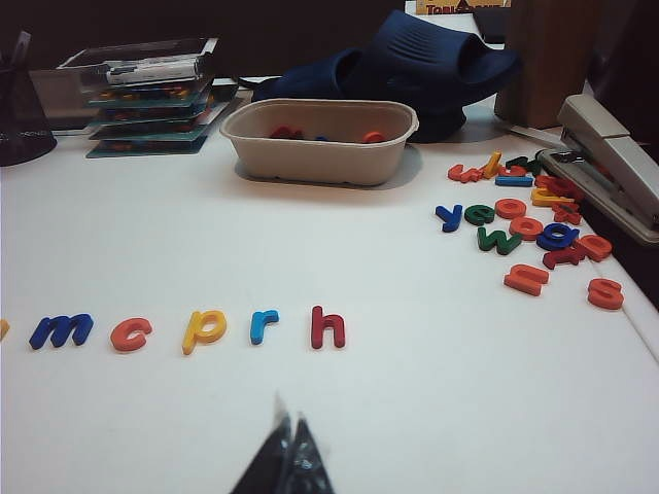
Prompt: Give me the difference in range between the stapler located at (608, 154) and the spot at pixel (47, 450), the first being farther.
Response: about 13.8 cm

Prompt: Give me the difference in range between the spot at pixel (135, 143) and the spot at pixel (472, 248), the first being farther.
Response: about 18.9 cm

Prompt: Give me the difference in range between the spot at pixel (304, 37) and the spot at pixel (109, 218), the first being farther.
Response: about 22.7 cm

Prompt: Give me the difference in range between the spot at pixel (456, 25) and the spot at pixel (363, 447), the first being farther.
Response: about 74.9 cm

